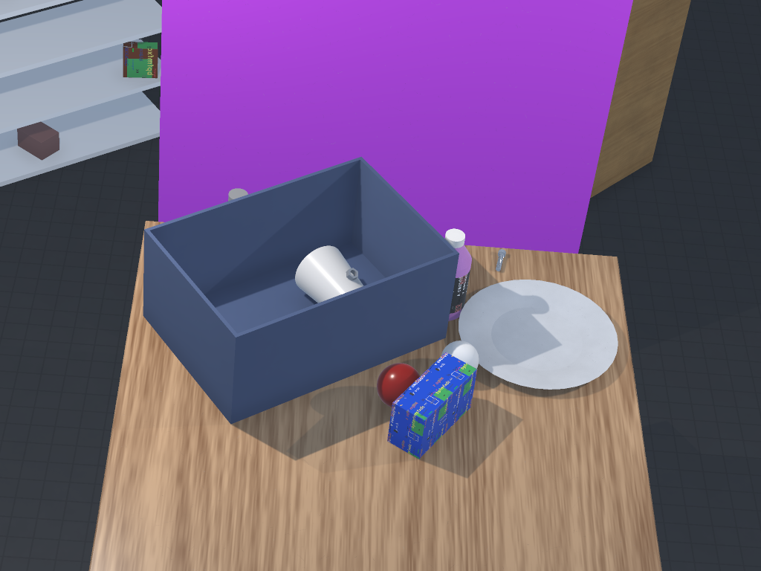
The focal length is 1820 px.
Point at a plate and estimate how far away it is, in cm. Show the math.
Position in the image: (539, 334)
Opposite edges: (459, 318), (616, 350)
Size in the image = sqrt((616 - 459)**2 + (350 - 318)**2) = 160 px
Real size ~ 24.3 cm
Distance = focal length * real size / size in the image = 1820 * 24.3 / 160 = 276.4 cm
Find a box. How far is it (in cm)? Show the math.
Position in the image: (432, 405)
Opposite edges: (392, 444), (470, 366)
Size in the image = sqrt((470 - 392)**2 + (444 - 366)**2) = 110 px
Real size ~ 15.9 cm
Distance = focal length * real size / size in the image = 1820 * 15.9 / 110 = 263.1 cm
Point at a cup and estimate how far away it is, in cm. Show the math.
Position in the image: (325, 274)
Opposite edges: (304, 291), (346, 262)
Size in the image = sqrt((346 - 304)**2 + (291 - 262)**2) = 51 px
Real size ~ 7.8 cm
Distance = focal length * real size / size in the image = 1820 * 7.8 / 51 = 278.4 cm
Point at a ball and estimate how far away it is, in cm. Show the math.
Position in the image: (395, 381)
Opposite edges: (379, 396), (409, 365)
Size in the image = sqrt((409 - 379)**2 + (396 - 365)**2) = 43 px
Real size ~ 6.2 cm
Distance = focal length * real size / size in the image = 1820 * 6.2 / 43 = 262.4 cm
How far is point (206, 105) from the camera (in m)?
3.206
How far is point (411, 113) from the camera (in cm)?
321.6
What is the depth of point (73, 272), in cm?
376.5
